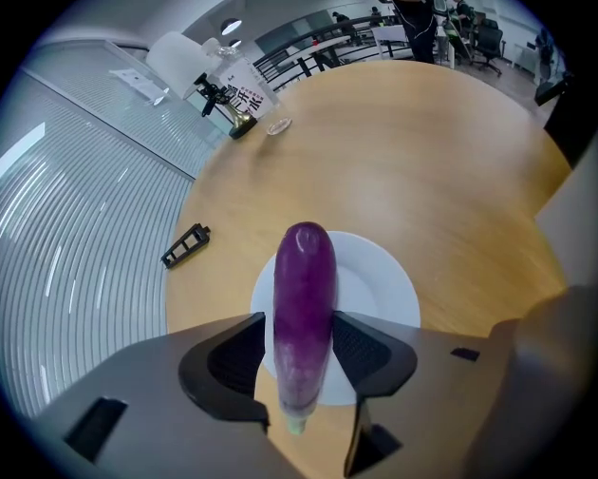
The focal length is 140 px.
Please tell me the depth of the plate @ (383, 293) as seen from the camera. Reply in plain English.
About 9.9 cm from the camera.
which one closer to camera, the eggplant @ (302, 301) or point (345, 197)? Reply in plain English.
That's the eggplant @ (302, 301).
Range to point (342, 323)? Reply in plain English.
Point (342, 323) sits about 7.8 cm away.
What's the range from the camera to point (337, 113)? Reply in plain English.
I'd say 20.9 cm.
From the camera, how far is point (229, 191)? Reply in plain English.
Maybe 29.1 cm.
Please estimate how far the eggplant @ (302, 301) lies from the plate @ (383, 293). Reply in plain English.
The distance is about 6.5 cm.
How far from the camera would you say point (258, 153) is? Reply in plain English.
Maybe 28.4 cm.
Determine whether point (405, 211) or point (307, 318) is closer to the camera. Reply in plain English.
Point (307, 318).
